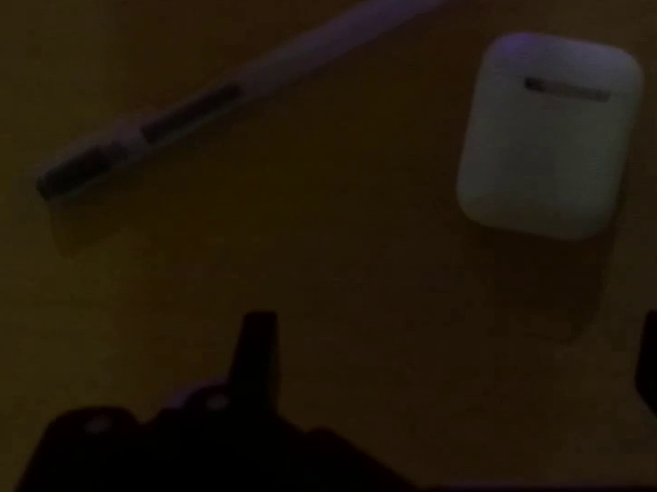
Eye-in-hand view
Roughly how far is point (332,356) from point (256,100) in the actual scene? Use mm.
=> about 80 millimeters
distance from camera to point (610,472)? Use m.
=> about 0.205 meters
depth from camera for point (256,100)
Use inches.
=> about 7.8 inches
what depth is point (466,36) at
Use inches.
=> about 7.6 inches
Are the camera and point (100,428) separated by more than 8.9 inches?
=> no
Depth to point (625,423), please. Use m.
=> about 0.202 meters
